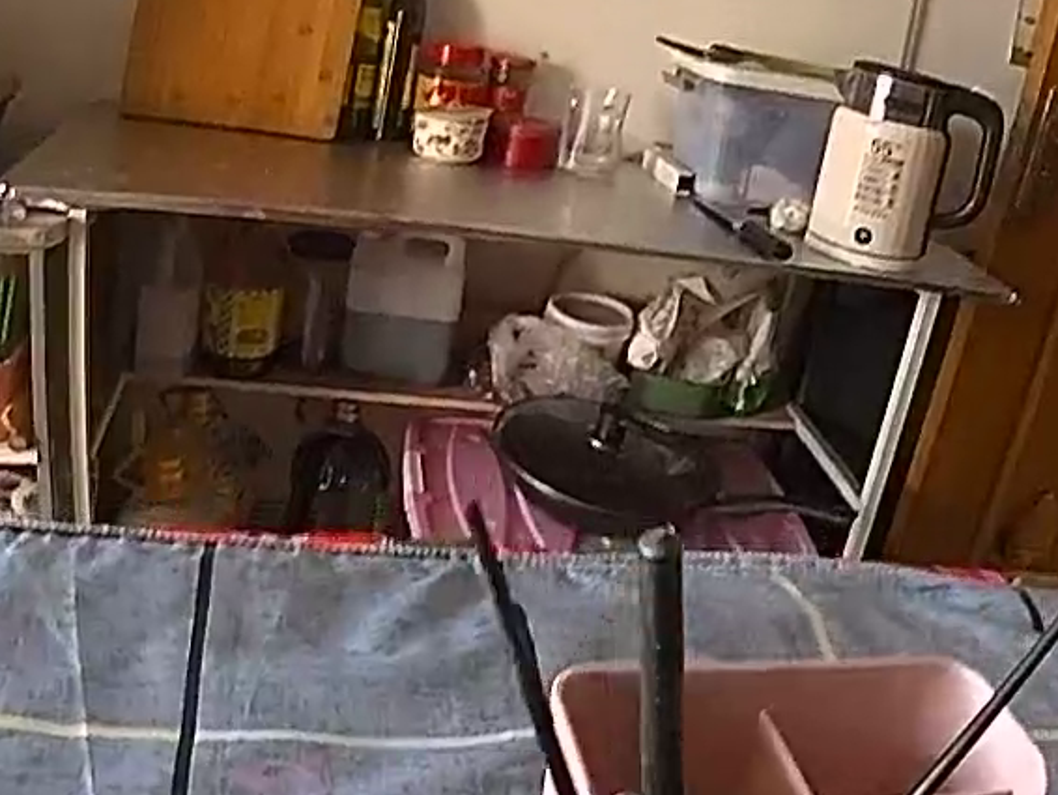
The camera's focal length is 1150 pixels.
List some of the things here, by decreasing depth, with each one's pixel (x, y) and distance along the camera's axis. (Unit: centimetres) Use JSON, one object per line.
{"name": "clear plastic container", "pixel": [404, 292], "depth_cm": 153.0}
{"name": "clear plastic container", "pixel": [752, 131], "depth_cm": 145.4}
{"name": "black frying pan", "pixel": [606, 470], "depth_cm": 145.2}
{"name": "clear plastic container", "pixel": [169, 302], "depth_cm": 142.7}
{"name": "white electric kettle", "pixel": [877, 195], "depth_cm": 129.9}

